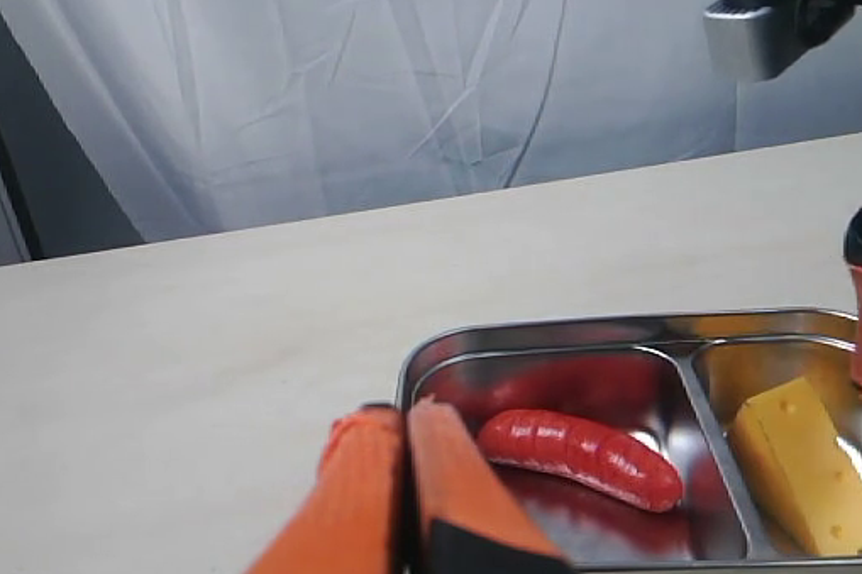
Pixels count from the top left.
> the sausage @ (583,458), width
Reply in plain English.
2.9 centimetres or so.
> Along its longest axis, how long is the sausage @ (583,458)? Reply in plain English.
Roughly 9.5 centimetres at its longest.
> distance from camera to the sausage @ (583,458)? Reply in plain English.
Close to 38.3 centimetres.
